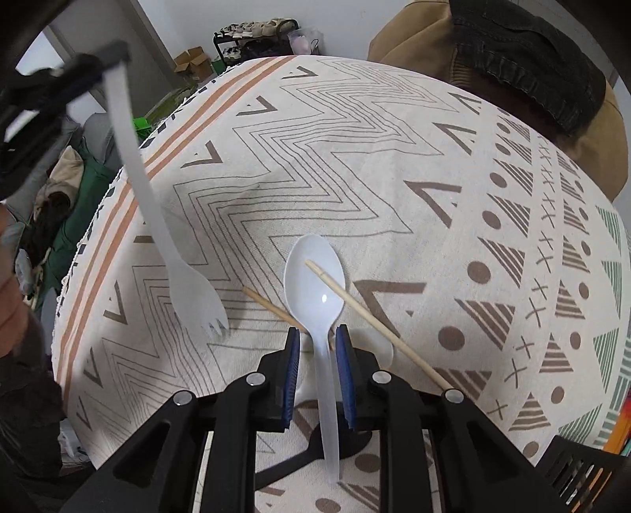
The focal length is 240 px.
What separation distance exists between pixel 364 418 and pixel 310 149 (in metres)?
0.186

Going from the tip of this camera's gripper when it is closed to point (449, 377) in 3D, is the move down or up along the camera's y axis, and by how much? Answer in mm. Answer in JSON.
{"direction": "down", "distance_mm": 28}

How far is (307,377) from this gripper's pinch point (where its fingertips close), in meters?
0.028

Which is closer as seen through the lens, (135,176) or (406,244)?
(135,176)

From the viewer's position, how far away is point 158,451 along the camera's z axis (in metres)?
0.046

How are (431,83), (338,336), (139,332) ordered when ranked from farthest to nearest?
(431,83)
(139,332)
(338,336)

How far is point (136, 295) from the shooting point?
0.170 meters

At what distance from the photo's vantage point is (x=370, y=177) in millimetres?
164

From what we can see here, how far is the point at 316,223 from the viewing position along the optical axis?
6.24 inches

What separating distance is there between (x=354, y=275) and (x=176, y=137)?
0.258 meters

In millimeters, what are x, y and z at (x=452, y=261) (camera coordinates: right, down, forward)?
(89, -6, 140)

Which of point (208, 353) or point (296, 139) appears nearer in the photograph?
point (208, 353)

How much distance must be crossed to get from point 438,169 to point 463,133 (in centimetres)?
6.6

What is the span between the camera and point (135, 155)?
81 mm

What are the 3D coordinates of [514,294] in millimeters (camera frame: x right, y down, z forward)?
(139, 16, 126)

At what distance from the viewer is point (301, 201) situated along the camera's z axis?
16.5 cm

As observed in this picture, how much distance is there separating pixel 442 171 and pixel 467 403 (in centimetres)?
16.5

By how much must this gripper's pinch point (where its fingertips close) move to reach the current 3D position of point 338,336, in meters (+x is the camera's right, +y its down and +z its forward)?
(0.010, -0.004, -0.013)

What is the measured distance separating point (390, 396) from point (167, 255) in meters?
0.119

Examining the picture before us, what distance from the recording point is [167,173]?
0.197 metres

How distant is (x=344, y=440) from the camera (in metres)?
0.120

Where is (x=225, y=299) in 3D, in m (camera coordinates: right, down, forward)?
(-0.060, 0.019, 0.154)

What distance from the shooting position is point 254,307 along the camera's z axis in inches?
5.91

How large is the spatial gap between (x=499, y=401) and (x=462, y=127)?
235 mm

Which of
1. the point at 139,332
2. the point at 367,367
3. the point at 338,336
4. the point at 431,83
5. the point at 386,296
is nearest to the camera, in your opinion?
the point at 367,367

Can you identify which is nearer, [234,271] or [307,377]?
[307,377]

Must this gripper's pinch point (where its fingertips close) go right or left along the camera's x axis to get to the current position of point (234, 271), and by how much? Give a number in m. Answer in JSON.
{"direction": "left", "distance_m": 0.056}
